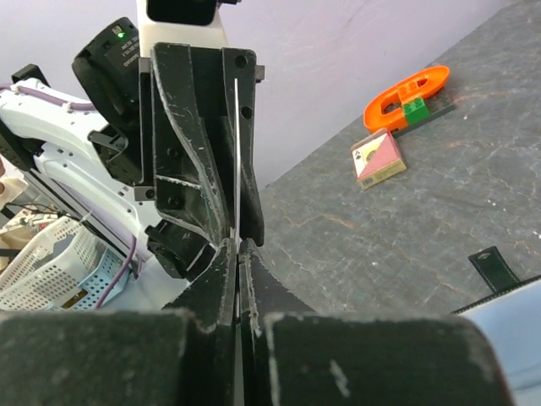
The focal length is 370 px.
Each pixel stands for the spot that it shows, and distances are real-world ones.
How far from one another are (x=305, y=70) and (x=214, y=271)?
2.335 ft

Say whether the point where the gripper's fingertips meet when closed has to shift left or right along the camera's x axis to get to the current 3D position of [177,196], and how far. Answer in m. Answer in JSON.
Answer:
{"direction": "left", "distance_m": 0.042}

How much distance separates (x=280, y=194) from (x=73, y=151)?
14.48 inches

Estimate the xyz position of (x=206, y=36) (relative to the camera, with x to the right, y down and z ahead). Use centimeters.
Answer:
(-4.0, -10.4, 22.5)

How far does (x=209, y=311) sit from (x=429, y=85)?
1.991ft

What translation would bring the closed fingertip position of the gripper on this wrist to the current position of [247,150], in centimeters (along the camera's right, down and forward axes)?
(0.1, -4.5, 4.5)

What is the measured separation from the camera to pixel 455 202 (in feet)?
1.36

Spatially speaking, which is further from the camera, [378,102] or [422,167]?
[378,102]

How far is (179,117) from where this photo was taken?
0.623 feet

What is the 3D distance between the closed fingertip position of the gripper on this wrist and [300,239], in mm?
401

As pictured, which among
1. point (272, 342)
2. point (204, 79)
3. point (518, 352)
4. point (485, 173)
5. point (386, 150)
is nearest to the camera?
point (272, 342)

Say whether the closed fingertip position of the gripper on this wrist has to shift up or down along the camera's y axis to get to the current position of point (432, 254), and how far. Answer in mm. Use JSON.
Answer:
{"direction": "down", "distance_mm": 35}

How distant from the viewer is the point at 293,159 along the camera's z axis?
82.6 cm

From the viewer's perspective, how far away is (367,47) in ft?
2.47

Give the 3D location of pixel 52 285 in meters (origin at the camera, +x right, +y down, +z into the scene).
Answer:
(-0.477, 0.181, 0.761)

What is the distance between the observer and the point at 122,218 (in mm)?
499

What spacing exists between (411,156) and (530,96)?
0.15 meters

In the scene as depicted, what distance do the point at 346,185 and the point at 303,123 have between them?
26.7 cm

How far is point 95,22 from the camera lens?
0.64 meters

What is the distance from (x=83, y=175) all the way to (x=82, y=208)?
356 mm

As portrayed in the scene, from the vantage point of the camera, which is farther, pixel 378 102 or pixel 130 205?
pixel 378 102

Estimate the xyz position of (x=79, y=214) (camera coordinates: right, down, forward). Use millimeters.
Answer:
(-433, 26, 792)

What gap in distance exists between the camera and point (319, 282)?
451mm

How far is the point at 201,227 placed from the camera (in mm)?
190

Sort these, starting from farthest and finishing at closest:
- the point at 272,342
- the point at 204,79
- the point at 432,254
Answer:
the point at 432,254, the point at 204,79, the point at 272,342

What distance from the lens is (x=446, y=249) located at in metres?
0.38

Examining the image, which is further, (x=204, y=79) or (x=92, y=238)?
(x=92, y=238)
